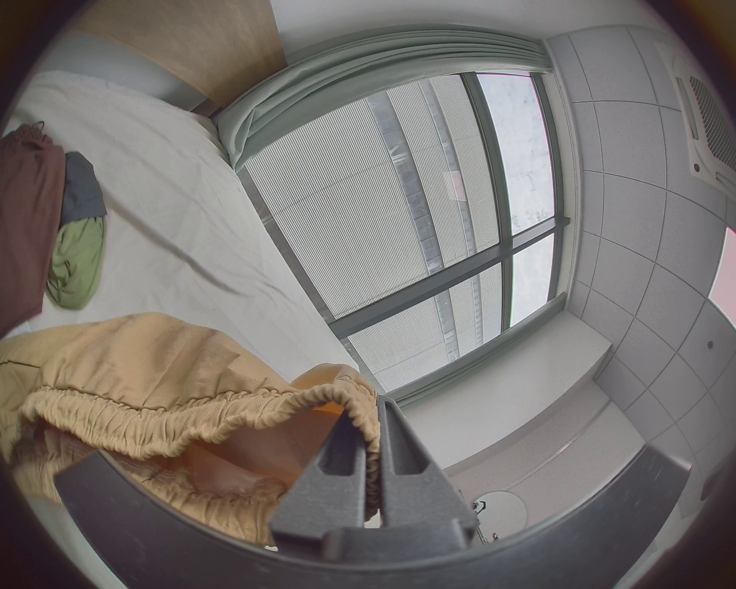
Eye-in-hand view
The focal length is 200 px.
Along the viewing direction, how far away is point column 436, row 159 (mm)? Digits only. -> 1086
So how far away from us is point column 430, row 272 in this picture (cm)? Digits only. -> 152.0
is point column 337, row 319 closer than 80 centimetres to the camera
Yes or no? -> no
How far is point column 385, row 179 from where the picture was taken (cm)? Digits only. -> 109.3
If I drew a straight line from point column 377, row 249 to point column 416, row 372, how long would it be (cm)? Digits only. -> 130.2
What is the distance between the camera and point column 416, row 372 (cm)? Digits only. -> 189.3
